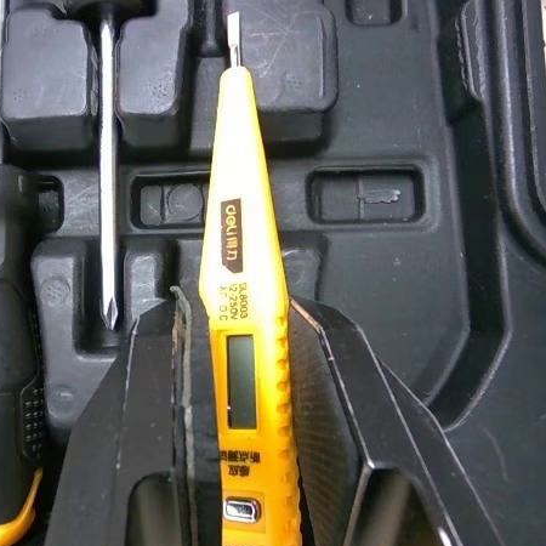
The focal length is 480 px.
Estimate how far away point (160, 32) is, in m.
0.107
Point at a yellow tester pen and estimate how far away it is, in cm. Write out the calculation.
Position in the image: (234, 231)
Edges: (204, 301), (287, 295)
Size in the image = √((287 - 204)² + (301 - 295)²) = 83 px
Real size ≈ 1.7 cm
Depth = focal length × real size / size in the image = 480 × 1.7 / 83 = 9.8 cm
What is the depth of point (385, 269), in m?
0.112
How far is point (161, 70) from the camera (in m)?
0.106
